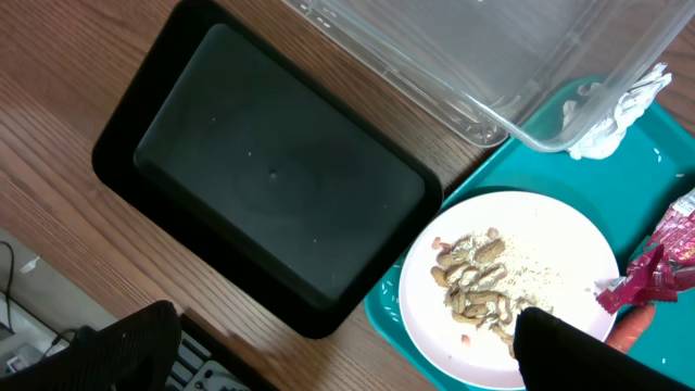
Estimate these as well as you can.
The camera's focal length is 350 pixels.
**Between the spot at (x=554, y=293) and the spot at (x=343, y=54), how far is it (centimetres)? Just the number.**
28.4

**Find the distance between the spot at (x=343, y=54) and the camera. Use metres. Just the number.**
0.312

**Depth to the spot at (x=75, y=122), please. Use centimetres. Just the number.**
34.7

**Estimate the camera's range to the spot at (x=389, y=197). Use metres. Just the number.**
0.326

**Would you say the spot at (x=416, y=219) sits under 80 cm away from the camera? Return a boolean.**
True

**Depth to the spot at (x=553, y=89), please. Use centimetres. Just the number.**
29.5

